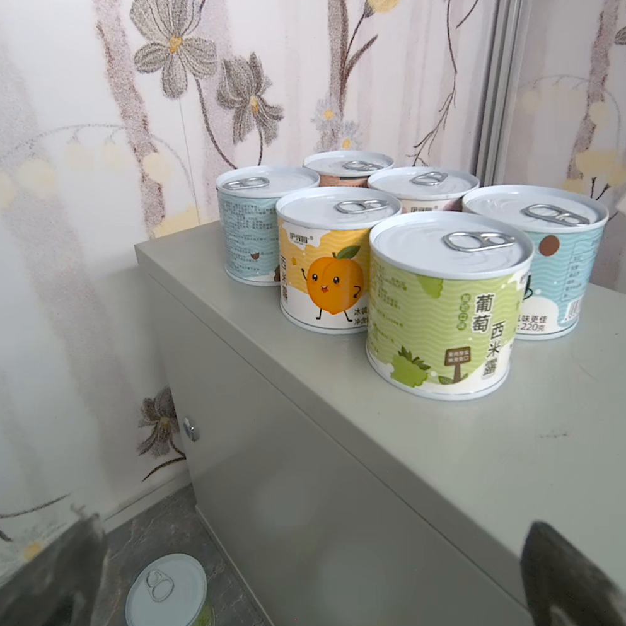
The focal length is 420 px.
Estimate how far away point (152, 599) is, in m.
0.402
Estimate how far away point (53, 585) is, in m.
0.078
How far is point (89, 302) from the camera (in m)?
0.476
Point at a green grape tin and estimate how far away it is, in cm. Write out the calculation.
Pixel: (444, 306)
Endpoints: (370, 299), (519, 312)
Size in pixels = √((519 − 370)² + (312 − 299)²) = 150 px
Actual size ≈ 6.5 cm
Distance = focal length × actual size / size in pixels = 420 × 6.5 / 150 = 18.2 cm
